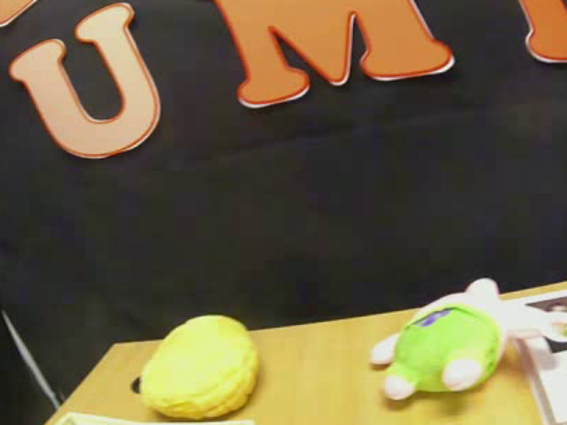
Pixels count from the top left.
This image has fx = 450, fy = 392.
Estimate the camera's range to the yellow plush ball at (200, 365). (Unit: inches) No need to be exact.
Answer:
Approximately 20 in.
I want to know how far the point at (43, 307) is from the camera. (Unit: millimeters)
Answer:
The point at (43, 307) sits about 935 mm away.
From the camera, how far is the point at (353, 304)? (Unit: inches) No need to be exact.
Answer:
Roughly 32 in from the viewpoint.
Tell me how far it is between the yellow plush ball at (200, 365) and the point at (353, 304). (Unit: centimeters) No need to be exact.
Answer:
~37 cm
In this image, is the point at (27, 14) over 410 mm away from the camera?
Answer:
yep
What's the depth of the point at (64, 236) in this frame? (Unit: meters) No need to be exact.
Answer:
0.87 m.
